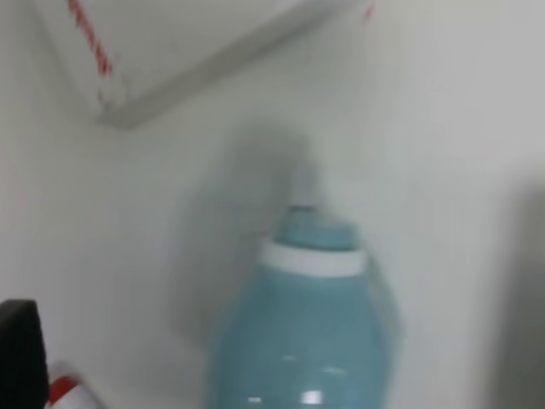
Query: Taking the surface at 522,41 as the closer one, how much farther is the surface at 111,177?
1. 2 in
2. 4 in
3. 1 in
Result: 1.
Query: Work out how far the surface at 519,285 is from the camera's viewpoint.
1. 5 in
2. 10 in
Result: 2.
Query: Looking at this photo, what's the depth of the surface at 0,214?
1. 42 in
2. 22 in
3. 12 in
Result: 3.
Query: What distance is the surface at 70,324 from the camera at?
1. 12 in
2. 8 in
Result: 1.
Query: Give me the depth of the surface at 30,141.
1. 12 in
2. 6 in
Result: 1.
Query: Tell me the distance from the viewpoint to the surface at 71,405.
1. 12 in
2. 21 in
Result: 1.
